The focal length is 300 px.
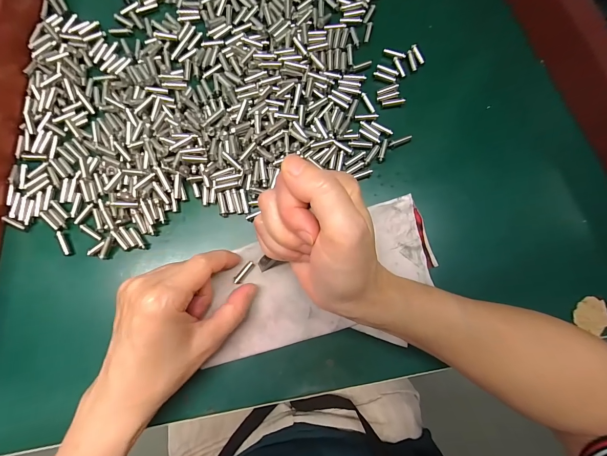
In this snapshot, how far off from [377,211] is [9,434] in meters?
0.343

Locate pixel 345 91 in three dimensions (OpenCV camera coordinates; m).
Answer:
(0.038, -0.122, 0.267)

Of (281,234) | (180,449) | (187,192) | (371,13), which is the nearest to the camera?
(281,234)

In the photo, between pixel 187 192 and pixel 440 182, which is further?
pixel 440 182

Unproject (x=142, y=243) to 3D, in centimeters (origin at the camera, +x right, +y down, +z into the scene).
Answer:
(-13.2, 1.3, 24.3)

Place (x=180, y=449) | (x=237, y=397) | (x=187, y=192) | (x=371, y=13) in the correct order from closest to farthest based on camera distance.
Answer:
(x=237, y=397) → (x=187, y=192) → (x=371, y=13) → (x=180, y=449)

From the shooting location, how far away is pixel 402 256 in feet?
0.801

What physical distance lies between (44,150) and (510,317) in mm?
381

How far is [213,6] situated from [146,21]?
6.4cm

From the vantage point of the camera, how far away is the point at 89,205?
0.249 m

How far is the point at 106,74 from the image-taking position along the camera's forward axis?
270mm

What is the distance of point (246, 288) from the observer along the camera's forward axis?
0.225 metres

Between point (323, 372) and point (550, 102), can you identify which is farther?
point (550, 102)

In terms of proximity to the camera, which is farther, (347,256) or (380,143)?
(380,143)

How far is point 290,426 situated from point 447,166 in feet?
1.432

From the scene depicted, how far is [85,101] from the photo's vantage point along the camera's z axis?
0.859 feet

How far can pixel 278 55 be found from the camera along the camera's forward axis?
266 mm

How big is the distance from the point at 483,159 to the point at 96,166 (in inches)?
17.36

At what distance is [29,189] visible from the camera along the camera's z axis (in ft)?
0.818

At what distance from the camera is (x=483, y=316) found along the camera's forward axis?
184mm

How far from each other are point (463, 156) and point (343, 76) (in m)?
0.257

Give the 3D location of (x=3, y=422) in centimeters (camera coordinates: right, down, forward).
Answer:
(-23.6, 15.3, 23.4)

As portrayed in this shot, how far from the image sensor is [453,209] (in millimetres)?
465
